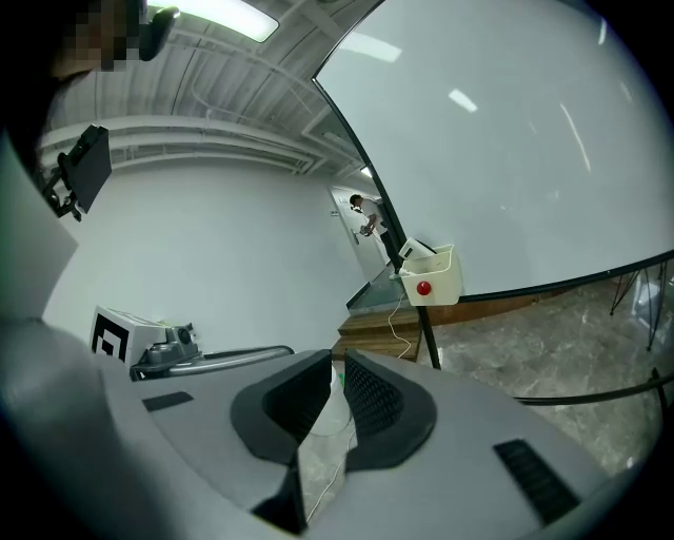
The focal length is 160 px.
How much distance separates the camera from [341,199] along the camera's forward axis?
300.4 cm

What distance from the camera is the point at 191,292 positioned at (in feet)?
3.001

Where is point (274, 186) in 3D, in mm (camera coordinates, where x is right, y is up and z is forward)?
(-803, 1078, 1816)

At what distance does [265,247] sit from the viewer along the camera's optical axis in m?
1.521

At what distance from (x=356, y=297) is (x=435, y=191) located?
2.203 m

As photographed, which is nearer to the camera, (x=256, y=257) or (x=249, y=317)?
(x=249, y=317)

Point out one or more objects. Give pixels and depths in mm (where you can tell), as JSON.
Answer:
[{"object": "whiteboard", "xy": [506, 159]}, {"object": "red knob", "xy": [423, 288], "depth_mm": 308}]

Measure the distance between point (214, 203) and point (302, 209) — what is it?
45.01 inches

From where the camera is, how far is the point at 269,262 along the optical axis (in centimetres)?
150.7

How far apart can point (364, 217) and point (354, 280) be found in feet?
5.771

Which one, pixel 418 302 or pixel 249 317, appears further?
pixel 249 317

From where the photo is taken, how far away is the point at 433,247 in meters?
0.368

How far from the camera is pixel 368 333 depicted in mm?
1726

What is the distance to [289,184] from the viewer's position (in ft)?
6.653

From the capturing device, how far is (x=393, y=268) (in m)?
3.348

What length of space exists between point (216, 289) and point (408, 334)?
68.18 inches

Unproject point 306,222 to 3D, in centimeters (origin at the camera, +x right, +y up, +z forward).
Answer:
(-41.1, 66.1, 209.0)

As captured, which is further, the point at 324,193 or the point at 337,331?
the point at 324,193
